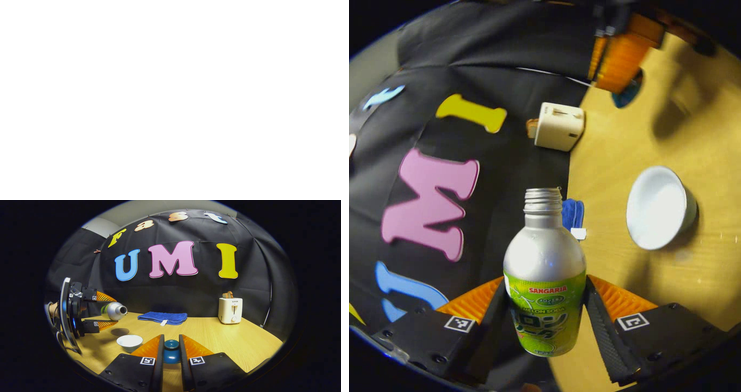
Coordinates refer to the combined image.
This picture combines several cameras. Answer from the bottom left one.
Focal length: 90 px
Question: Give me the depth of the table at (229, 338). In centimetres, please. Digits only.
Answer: 24.0

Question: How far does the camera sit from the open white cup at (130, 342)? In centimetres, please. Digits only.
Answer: 21.0

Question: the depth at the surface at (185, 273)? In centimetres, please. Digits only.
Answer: 57.7

